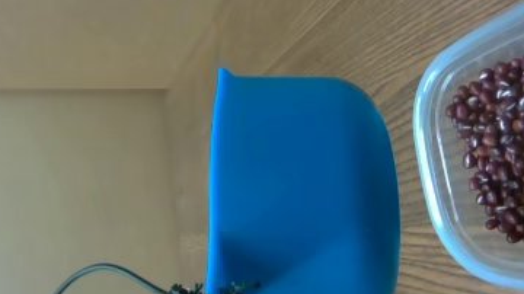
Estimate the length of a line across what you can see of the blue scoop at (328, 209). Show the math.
True size: about 4.4 cm
Edge pixels: (210, 206), (399, 211)
Size in pixels = sqrt((399 - 210)^2 + (211 - 206)^2) = 189 px
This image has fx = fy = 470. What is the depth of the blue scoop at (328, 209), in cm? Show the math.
Distance from the camera = focal length * true size / size in pixels = 470 * 4.4 / 189 = 10.9 cm
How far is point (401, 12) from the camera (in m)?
0.365
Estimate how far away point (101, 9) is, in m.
0.746
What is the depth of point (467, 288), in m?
0.319
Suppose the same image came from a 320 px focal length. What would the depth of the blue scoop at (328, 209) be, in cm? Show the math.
Distance from the camera = focal length * true size / size in pixels = 320 * 4.4 / 189 = 7.4 cm
